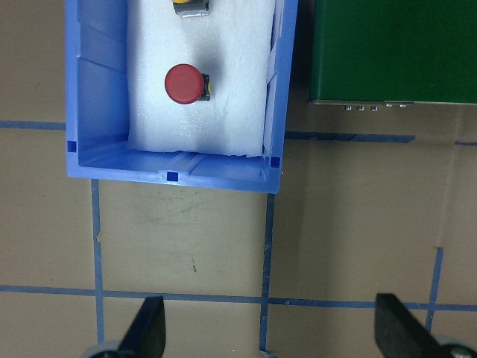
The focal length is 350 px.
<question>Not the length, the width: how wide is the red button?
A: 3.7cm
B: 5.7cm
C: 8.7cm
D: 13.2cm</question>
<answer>A</answer>
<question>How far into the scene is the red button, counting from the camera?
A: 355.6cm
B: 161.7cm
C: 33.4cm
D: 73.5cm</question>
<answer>C</answer>
